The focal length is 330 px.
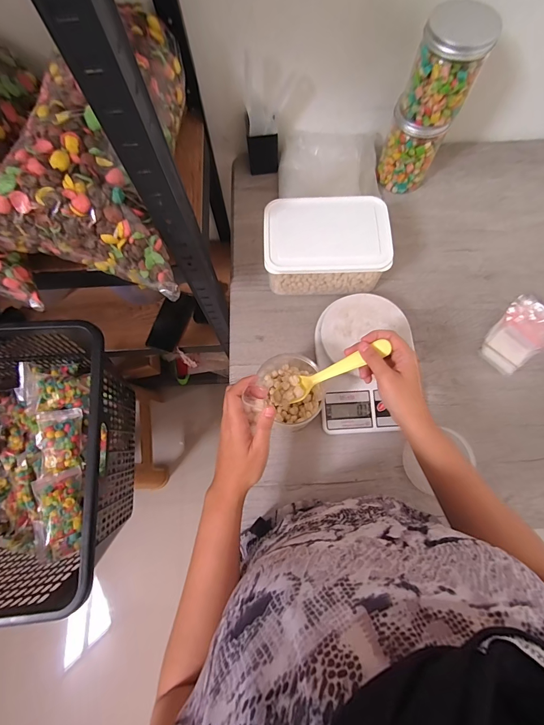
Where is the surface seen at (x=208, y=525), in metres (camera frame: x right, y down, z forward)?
(-0.066, 0.170, 0.346)

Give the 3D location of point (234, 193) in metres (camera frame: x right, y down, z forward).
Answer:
(-0.072, -0.329, 0.646)

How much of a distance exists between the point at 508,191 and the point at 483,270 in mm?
196

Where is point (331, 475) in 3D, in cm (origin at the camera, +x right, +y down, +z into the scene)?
(8.7, 16.4, 48.3)

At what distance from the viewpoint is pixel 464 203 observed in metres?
0.628

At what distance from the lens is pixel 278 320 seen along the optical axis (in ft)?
1.834

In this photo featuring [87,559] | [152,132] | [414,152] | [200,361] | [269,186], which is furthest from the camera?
[200,361]

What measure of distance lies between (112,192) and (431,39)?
0.444m

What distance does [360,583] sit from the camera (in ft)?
0.713

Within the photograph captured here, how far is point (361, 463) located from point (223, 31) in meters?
0.678

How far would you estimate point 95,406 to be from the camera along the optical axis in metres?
0.509

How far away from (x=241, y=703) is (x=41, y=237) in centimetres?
46.3

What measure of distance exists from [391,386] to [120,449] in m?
0.538

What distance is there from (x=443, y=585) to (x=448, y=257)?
53.2 centimetres

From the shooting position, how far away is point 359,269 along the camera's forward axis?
481 millimetres

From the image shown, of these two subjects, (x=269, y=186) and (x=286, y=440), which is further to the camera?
(x=269, y=186)

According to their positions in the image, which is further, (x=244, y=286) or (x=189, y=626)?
(x=244, y=286)

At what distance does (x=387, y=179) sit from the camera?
61.4 centimetres

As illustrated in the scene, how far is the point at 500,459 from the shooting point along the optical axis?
484 mm

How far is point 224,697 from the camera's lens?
0.583 ft

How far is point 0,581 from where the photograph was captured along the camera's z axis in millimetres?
554

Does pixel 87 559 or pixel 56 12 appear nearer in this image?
pixel 56 12

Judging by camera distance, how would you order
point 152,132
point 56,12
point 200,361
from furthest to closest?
point 200,361 → point 152,132 → point 56,12
